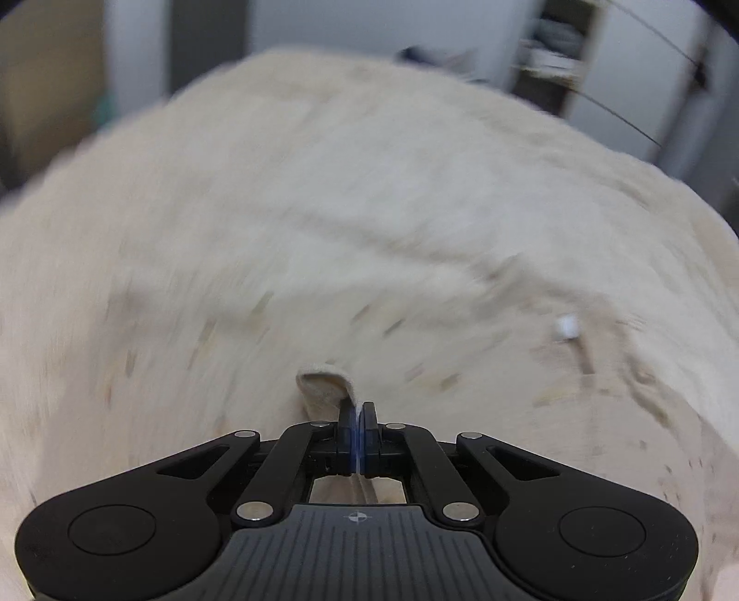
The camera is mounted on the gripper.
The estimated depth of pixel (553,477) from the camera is 2.7 inches.
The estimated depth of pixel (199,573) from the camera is 1.7 inches.
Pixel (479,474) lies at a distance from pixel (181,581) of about 2.8 inches.
